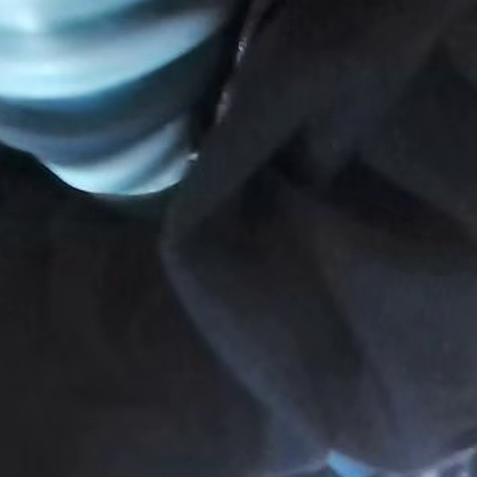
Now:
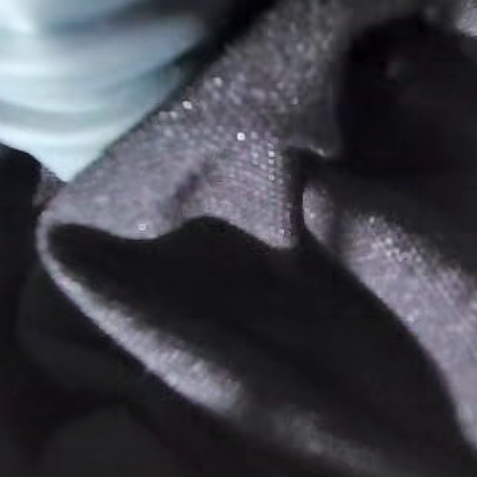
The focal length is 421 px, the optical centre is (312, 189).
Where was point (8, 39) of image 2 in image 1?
moved
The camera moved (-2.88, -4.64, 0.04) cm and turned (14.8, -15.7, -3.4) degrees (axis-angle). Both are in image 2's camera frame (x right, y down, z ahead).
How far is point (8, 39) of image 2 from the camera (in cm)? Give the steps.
Match in image 1: it moved, so can't triangulate
Estimated depth ≈ 5.0 cm
